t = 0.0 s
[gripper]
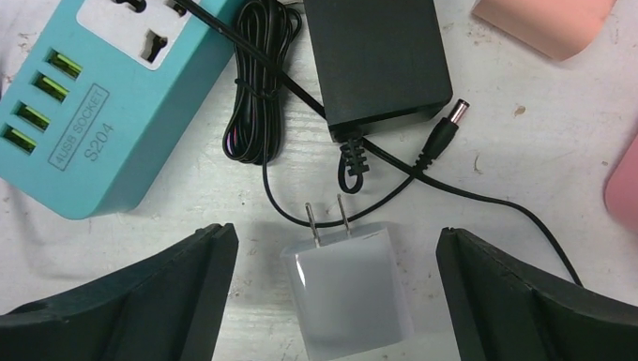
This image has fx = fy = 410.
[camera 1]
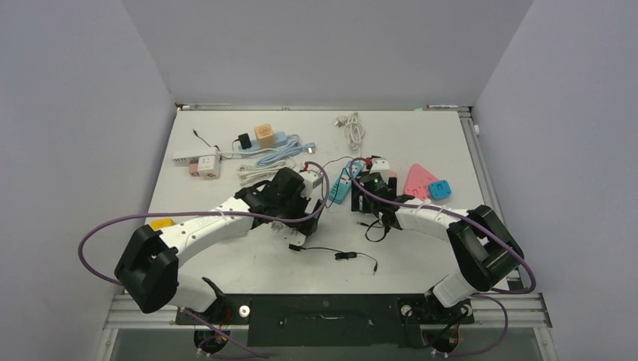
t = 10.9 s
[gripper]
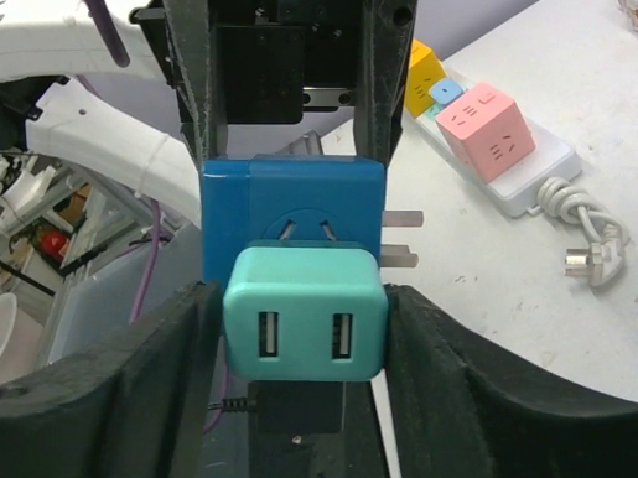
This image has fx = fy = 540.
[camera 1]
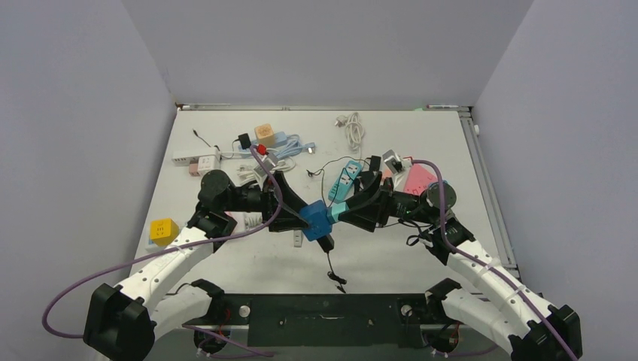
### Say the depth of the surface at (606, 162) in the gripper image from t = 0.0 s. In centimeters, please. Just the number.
16.4

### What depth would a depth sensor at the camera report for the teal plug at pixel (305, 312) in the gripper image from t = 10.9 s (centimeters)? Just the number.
12.8

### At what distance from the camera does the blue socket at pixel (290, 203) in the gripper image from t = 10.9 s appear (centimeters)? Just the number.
17.8

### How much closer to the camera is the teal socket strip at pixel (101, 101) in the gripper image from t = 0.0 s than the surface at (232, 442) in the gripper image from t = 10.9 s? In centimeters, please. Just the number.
38.6

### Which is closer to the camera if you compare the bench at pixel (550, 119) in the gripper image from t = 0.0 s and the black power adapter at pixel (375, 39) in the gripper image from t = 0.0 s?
black power adapter

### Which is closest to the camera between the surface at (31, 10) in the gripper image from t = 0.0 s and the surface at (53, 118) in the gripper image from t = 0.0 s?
surface at (53, 118) in the gripper image from t = 0.0 s

